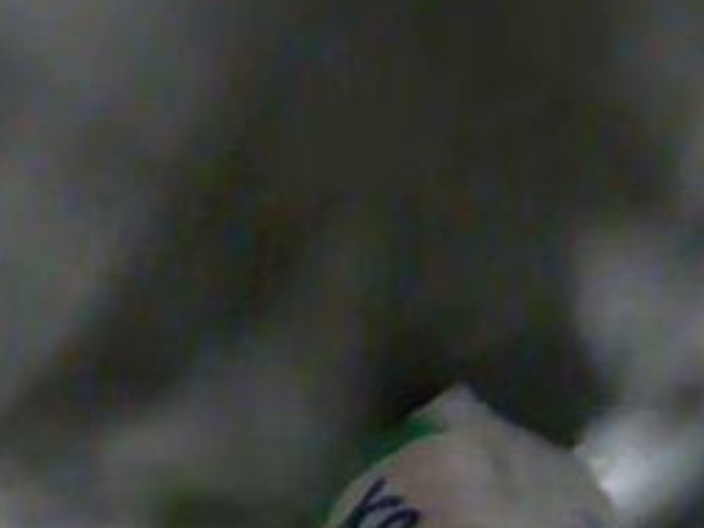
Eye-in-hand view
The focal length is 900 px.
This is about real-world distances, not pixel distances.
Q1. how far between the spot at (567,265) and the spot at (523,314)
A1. ~0.3 inches

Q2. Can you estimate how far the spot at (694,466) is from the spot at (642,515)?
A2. ~0.4 inches

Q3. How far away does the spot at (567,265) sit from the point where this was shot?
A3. ~3.9 inches

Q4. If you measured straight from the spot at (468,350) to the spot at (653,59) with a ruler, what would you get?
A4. ~1.4 inches

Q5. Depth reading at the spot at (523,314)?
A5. ~4.0 inches

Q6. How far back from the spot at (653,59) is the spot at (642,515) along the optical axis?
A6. ~1.1 inches

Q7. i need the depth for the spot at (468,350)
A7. ~4.0 inches

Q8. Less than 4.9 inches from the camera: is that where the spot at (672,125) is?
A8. Yes

